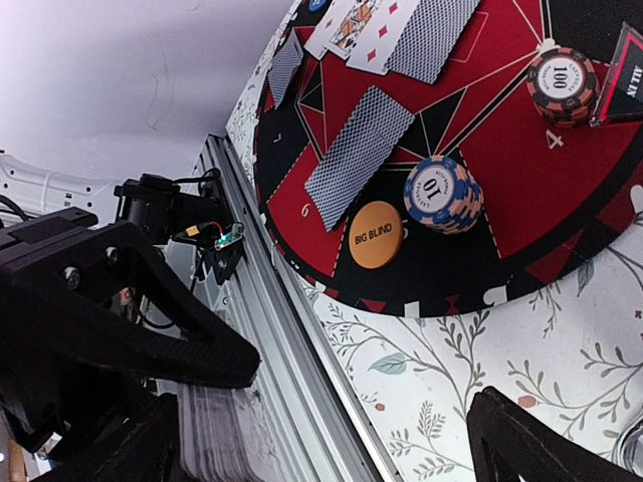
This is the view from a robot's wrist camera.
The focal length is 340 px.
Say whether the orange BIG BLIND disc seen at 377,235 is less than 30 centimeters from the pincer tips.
yes
